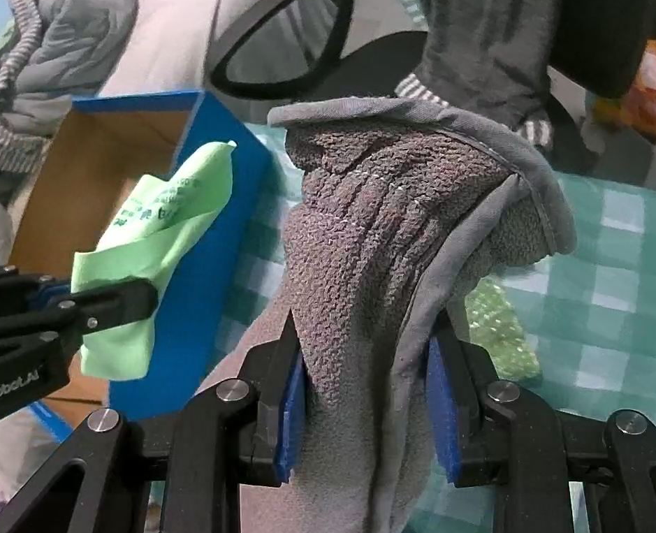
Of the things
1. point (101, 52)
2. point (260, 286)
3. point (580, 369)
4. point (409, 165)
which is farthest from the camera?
point (101, 52)

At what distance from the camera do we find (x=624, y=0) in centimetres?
28.5

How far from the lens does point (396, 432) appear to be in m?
0.11

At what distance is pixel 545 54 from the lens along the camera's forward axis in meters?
0.43

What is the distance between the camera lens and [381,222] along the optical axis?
0.10 m

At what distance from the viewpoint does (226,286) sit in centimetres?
38.0

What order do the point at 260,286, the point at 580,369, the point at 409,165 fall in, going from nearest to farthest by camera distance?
the point at 409,165
the point at 580,369
the point at 260,286

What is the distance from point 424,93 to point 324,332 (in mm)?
580

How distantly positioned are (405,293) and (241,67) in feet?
3.62

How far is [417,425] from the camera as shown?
0.12 meters

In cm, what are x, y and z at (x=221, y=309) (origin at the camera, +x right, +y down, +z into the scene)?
(-9.5, 3.9, 37.6)

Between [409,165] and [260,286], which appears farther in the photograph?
[260,286]

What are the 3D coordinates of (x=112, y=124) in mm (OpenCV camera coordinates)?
(-250, -151, 428)

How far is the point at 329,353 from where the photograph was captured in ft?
0.32

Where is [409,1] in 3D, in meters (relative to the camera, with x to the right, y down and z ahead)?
(0.269, -0.900, 1.256)

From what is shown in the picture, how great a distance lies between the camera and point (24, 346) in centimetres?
11.7

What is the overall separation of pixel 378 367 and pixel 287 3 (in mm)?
637

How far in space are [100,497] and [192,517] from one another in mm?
16

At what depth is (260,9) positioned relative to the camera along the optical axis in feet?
1.91

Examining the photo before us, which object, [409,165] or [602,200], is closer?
[409,165]

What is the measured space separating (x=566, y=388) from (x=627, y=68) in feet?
1.08

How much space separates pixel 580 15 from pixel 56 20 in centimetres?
116.9

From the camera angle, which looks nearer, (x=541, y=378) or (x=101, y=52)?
(x=541, y=378)
